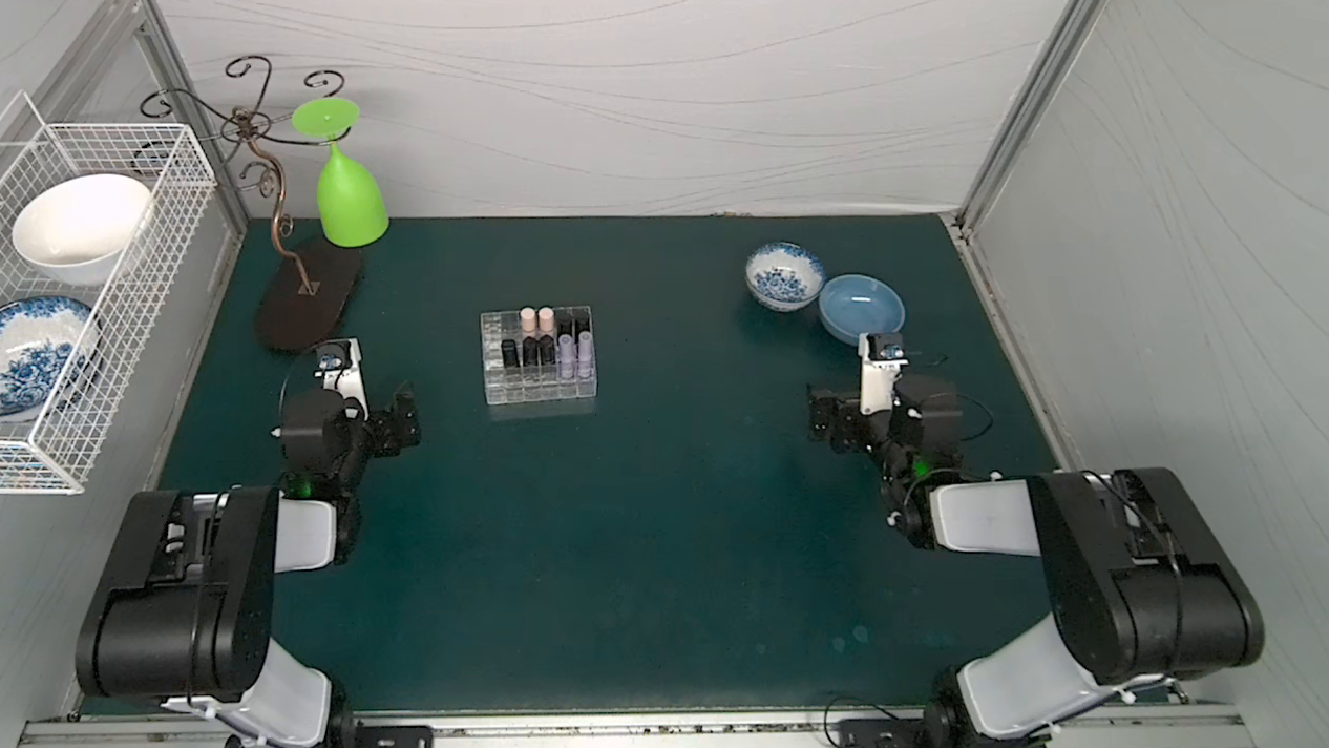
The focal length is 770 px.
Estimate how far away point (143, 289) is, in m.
0.686
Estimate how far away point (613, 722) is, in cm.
78.2
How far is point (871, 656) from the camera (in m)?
0.826
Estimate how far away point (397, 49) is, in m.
1.047
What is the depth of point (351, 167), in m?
0.922
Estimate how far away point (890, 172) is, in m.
1.217
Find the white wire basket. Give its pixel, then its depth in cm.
(3, 336), 65.4 cm
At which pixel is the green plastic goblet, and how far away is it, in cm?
(353, 214), 94.1 cm
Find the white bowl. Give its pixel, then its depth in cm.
(82, 241), 71.9 cm
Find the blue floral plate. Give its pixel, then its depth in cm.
(5, 358), 65.4 cm
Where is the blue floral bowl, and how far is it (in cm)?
(782, 275), 114.4 cm
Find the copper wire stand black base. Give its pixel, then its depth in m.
(297, 311), 1.104 m
